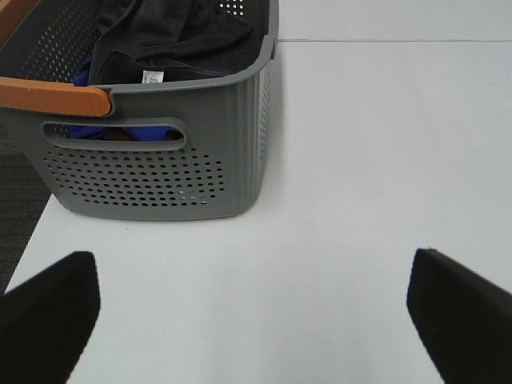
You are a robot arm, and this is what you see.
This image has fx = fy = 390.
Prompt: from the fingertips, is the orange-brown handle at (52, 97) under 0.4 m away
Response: yes

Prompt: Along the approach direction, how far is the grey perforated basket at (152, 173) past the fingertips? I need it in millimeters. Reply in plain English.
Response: The approach-axis offset between the TCP and the grey perforated basket at (152, 173) is 250 mm.

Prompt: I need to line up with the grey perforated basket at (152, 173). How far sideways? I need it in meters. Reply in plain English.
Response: To be in line with the grey perforated basket at (152, 173), the fingertips should slide 0.093 m to the left.

